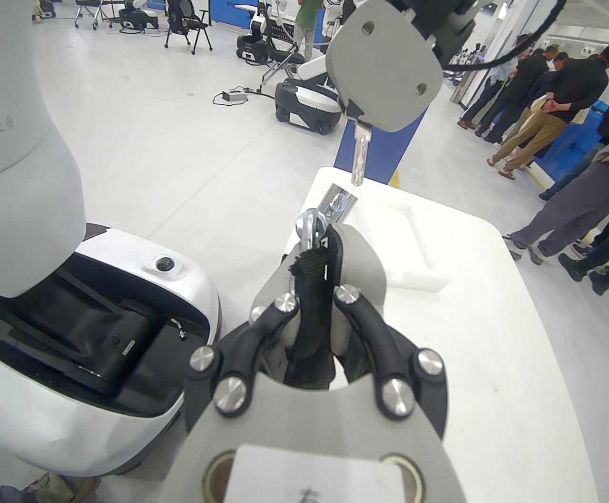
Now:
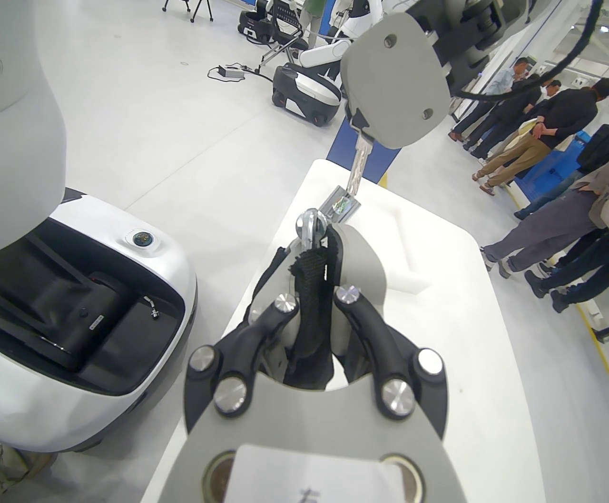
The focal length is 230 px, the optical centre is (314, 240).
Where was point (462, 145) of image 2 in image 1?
[474, 131]
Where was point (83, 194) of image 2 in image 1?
[107, 228]
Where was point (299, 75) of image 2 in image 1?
[298, 88]
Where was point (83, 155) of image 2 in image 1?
[106, 192]
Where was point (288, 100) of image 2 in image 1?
[291, 114]
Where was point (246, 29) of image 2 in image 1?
[244, 53]
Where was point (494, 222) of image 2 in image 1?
[518, 206]
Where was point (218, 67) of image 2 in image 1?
[222, 93]
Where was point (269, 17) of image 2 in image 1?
[264, 38]
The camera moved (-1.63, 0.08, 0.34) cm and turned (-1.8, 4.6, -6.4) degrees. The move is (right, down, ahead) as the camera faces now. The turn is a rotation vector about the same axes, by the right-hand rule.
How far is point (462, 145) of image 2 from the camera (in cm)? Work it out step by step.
In image 1: (474, 131)
Lens distortion: small
Without the rotation = (474, 131) rotated by (1.8, -4.6, 6.4) degrees = (461, 145)
Shift in x = 461 - 462 = -1 px, too small to triangulate
Depth by eye: about 402.7 cm
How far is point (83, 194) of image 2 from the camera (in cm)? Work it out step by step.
In image 1: (107, 228)
Lens distortion: too large to triangulate
Depth by eye: about 66.6 cm
